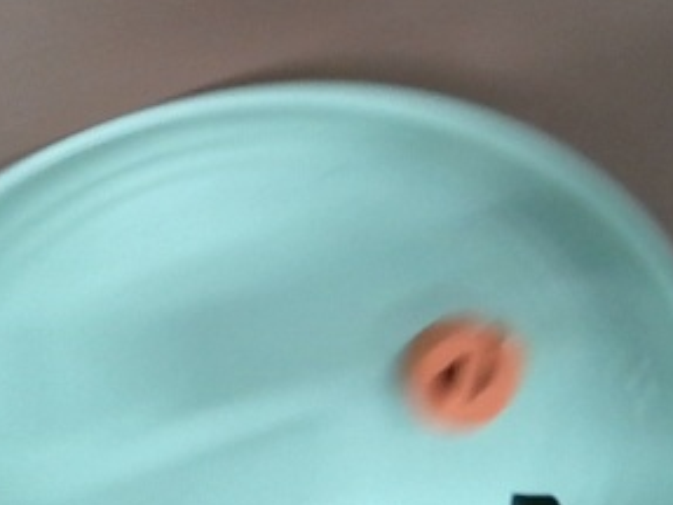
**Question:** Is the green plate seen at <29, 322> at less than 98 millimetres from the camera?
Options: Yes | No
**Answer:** No

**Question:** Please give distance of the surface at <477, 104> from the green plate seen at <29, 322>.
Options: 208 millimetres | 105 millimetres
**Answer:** 105 millimetres

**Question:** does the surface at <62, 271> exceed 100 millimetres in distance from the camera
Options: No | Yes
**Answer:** Yes

